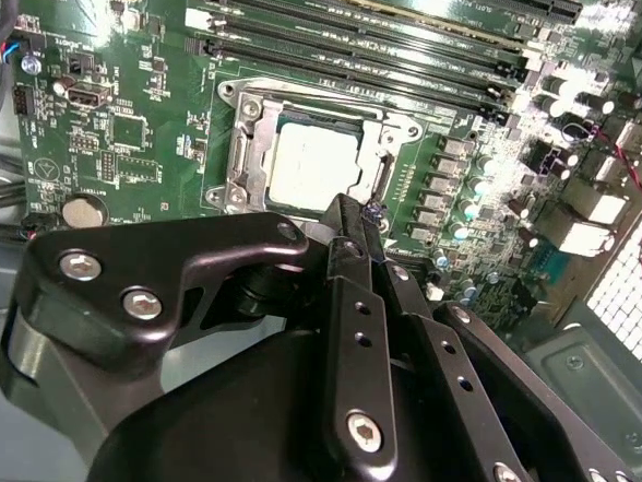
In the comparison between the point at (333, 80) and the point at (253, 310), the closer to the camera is the point at (253, 310).
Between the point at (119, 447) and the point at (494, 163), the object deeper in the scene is the point at (494, 163).
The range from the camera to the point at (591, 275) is 9.4 inches.
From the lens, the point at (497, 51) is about 8.0 inches away.
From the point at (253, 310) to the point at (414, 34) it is 6.1 inches.
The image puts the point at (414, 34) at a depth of 7.8 inches.
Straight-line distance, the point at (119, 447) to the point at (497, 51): 8.5 inches.
